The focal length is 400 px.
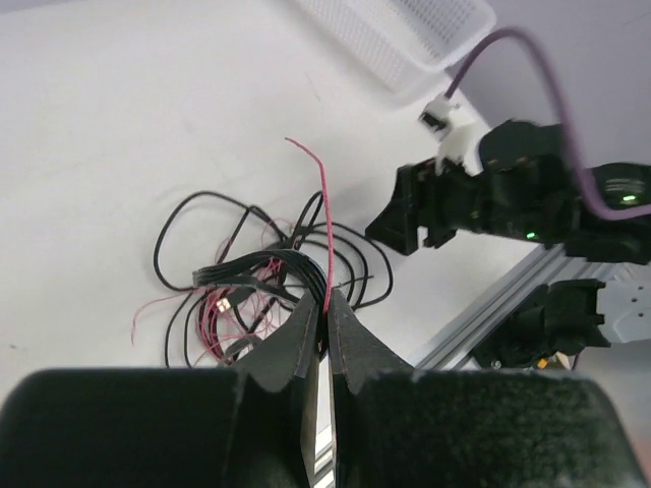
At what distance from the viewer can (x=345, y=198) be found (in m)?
0.60

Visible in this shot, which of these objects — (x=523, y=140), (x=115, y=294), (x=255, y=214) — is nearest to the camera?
(x=523, y=140)

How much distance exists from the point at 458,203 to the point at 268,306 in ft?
0.85

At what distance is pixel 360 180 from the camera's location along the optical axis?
61.9 cm

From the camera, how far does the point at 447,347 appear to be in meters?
0.57

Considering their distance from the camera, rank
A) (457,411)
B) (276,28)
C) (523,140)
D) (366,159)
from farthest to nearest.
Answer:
(276,28) > (366,159) > (523,140) > (457,411)

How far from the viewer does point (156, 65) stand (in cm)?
59.2

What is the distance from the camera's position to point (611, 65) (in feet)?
2.06

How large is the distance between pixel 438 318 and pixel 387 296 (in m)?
0.09

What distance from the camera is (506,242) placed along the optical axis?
662 mm

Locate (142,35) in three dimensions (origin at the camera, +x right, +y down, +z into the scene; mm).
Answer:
(-264, -342, 605)

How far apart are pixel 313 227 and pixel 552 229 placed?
0.31 meters

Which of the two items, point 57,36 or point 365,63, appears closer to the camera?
point 57,36

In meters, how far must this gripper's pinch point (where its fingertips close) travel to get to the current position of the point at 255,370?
0.07

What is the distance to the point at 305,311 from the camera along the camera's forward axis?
0.12 m

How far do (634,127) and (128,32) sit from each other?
0.83 meters

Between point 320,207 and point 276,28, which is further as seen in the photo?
point 276,28

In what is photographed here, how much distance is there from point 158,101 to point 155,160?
0.328 ft

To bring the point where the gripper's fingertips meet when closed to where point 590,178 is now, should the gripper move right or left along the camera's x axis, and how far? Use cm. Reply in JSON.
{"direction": "right", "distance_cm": 21.1}

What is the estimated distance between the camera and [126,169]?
0.52 m

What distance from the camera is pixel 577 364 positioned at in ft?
2.09

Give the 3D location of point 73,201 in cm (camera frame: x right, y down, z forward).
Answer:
(-29.8, -7.0, 49.2)

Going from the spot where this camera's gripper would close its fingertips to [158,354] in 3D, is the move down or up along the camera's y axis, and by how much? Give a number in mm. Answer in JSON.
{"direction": "down", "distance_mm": 94}

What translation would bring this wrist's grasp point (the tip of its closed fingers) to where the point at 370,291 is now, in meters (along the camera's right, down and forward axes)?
(0.077, 0.030, 0.411)

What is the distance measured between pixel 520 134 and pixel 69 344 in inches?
19.49

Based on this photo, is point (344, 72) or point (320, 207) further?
point (344, 72)

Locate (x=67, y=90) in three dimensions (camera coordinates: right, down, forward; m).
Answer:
(-0.336, -0.228, 0.539)
